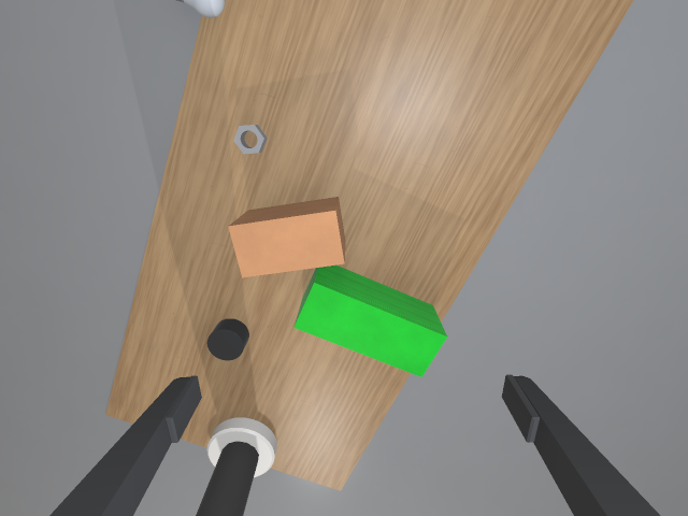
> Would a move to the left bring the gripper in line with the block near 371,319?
no
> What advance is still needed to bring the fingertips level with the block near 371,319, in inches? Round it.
9 in
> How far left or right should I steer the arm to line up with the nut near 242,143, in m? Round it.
left 0.10 m
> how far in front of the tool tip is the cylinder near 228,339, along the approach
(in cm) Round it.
27 cm
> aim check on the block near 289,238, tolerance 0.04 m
no
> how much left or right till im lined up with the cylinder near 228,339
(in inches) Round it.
left 5 in
